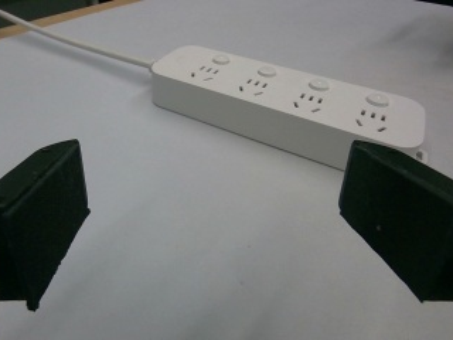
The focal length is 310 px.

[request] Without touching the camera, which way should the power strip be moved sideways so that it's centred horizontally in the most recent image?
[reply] left
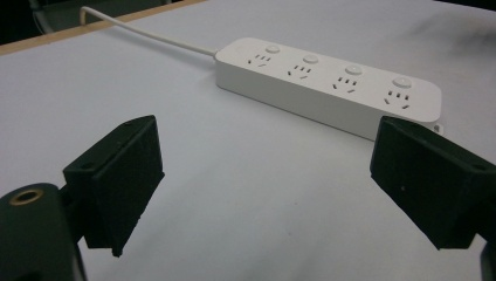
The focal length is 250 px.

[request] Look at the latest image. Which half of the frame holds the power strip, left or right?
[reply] right
